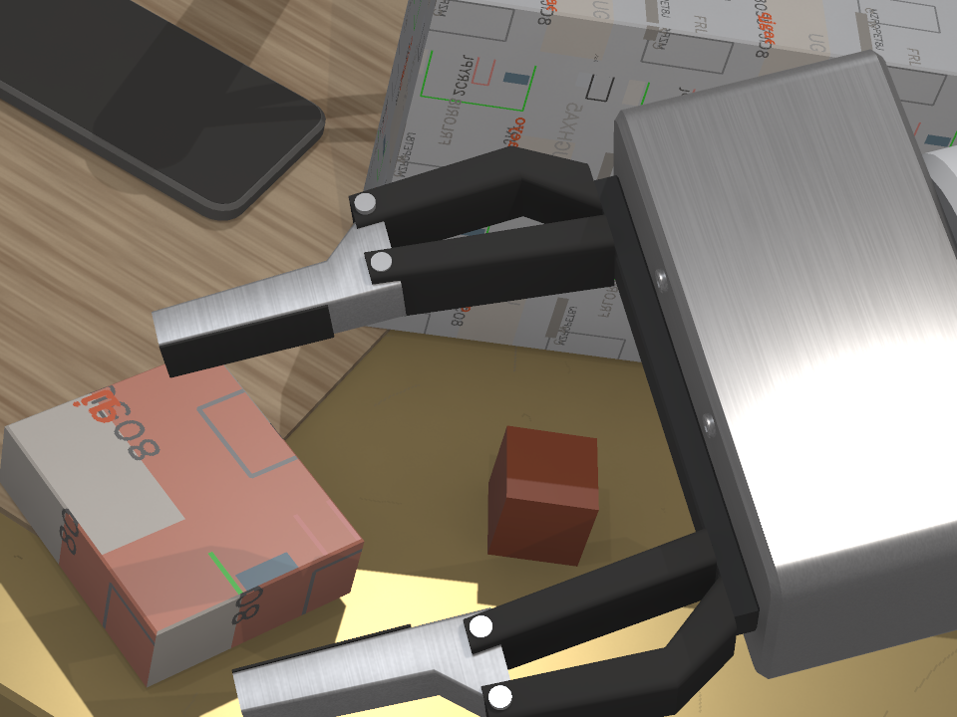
The range from the camera to the box at column 178, row 515 is seventy-nine centimetres.
The depth of the cube at column 542, row 496 minus the depth of the point at column 727, row 488 comes out to thirty-one centimetres.
The vector from the point at column 20, row 548 to the point at column 492, row 136 has a length of twenty centimetres.
The range from the camera to the point at column 418, row 29 is eighty-two centimetres.
Measured point to point, the box at column 178, row 515 and the cube at column 542, row 496 are twelve centimetres apart.
With the point at column 515, row 650 set to zero depth, the point at column 20, row 548 sits at twenty-nine centimetres.
From where the picture was taken, the point at column 492, row 136 is about eighty-three centimetres away.
From the camera's viewpoint, the closer of the point at column 765, row 259 and the point at column 192, row 594 is the point at column 765, row 259.
